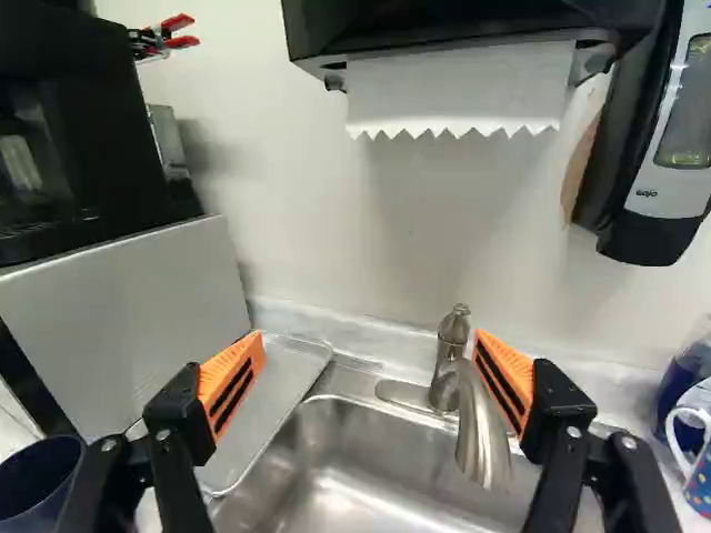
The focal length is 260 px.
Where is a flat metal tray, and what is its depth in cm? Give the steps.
Location: (274, 402)
Endpoints: (225, 495), (301, 339)
Size in pixels = sqrt((301 - 225)^2 + (495 - 339)^2) = 174 px
Physical size: about 30.5 cm
Depth = focal length * physical size / size in pixels = 260 * 30.5 / 174 = 45.6 cm
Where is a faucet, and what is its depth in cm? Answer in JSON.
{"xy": [482, 426], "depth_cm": 24.0}
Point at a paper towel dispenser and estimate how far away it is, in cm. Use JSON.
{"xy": [467, 24], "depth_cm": 18.1}
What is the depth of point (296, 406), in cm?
46.2
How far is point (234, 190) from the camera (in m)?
0.565
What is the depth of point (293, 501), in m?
0.476
